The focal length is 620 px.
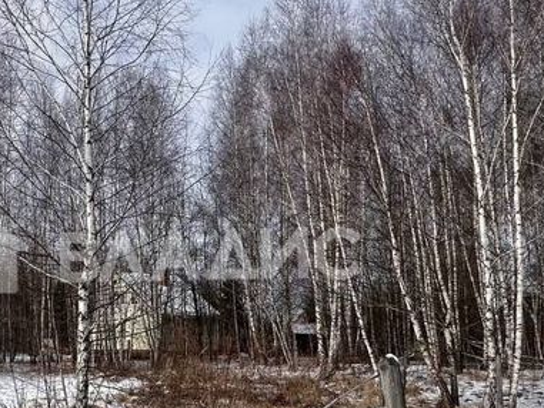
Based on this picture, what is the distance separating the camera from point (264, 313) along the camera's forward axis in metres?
19.0

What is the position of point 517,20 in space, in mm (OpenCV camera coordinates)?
(3779, -2874, 11254)

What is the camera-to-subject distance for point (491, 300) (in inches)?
393

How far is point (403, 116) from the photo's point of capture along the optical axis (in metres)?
12.2

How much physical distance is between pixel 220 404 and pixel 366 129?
6.34 metres

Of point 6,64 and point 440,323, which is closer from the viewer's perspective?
point 6,64

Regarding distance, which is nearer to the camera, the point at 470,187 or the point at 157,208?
the point at 157,208

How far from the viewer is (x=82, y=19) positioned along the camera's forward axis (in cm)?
752

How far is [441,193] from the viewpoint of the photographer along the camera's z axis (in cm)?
1421

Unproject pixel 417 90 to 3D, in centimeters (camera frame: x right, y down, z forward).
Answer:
(236, -189, 1155)

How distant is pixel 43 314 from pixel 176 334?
460cm

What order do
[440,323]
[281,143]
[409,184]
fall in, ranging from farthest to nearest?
[281,143], [409,184], [440,323]

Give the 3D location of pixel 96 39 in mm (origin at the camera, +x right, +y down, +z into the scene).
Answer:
(-2162, -2004, 7515)

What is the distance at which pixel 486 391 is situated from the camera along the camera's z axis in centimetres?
1218

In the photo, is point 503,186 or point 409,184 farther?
point 409,184

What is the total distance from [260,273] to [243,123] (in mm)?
4510

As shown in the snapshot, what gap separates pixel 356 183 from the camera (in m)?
14.9

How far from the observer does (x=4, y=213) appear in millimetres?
6871

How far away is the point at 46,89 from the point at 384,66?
7012 mm

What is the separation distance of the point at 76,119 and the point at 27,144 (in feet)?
2.24

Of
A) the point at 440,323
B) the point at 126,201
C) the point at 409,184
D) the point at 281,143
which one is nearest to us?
the point at 126,201

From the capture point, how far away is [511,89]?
433 inches

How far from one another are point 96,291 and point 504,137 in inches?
281
